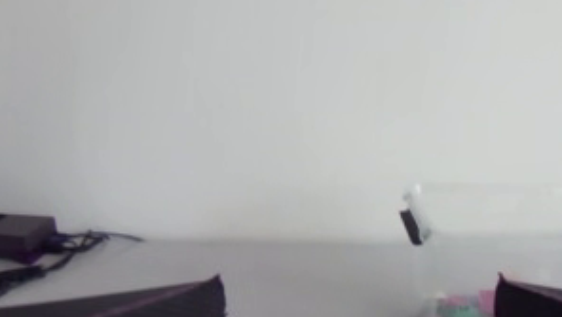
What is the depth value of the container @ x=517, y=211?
Approximately 51.0 centimetres
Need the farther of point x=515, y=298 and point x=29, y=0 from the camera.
Point x=29, y=0
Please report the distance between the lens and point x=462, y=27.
Approximately 71.0 centimetres
